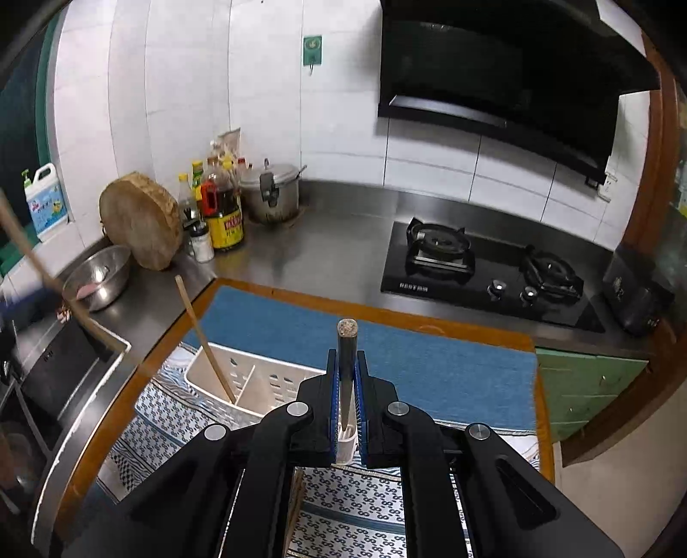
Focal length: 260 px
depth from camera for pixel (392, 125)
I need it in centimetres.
Depth: 77.5 cm.
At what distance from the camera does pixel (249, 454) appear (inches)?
I'd estimate 2.3 in.
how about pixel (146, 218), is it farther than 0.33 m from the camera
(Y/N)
Y.
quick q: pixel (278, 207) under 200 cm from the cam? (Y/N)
Y.
